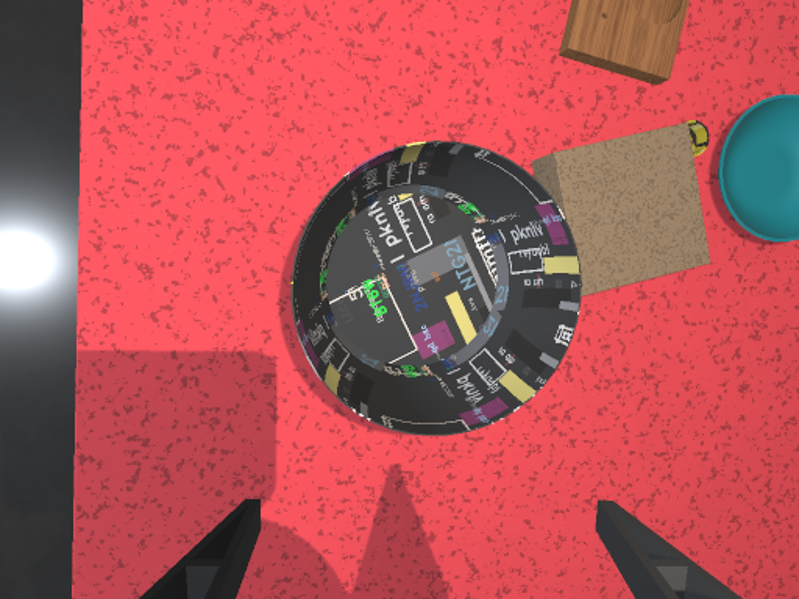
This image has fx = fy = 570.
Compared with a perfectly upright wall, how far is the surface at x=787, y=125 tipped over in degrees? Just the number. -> 52
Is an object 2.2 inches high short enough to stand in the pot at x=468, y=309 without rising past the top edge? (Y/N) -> Y
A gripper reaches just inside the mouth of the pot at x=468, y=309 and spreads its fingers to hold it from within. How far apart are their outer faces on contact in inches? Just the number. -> 7.9
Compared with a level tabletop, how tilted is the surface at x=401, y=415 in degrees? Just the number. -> 83
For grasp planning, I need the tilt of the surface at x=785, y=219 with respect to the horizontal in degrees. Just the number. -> 41
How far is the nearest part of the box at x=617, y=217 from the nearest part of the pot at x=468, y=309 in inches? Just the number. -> 1.4
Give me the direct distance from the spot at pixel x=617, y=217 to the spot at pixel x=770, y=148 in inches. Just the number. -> 7.7
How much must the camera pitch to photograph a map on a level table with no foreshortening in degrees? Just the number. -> 10
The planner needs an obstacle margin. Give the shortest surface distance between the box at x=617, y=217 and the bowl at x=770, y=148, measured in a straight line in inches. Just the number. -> 1.4
